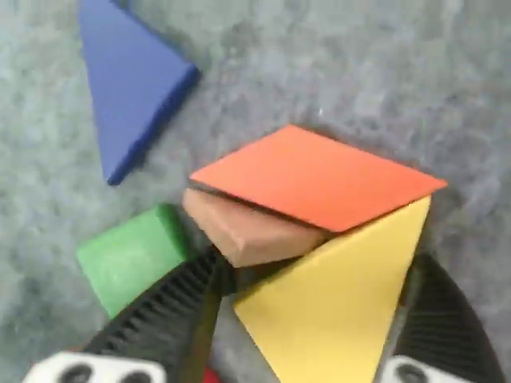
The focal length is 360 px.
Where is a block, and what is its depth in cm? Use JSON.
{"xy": [318, 319], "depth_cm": 11.1}
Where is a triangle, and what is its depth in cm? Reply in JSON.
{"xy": [140, 80], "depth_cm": 10.9}
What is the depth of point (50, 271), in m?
0.13
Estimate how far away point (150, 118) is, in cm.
11.0
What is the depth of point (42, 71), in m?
0.12
